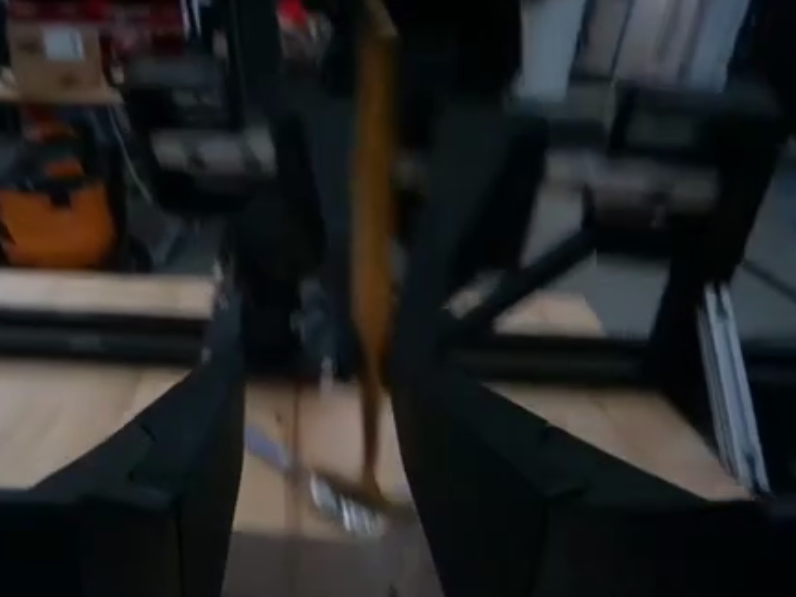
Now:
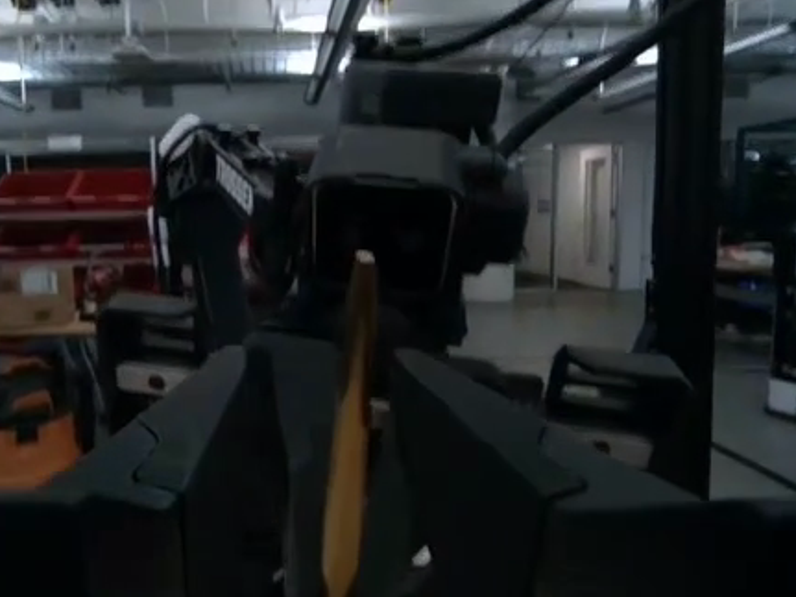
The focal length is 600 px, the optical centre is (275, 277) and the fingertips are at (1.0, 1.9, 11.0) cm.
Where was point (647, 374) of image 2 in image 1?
[731, 111]
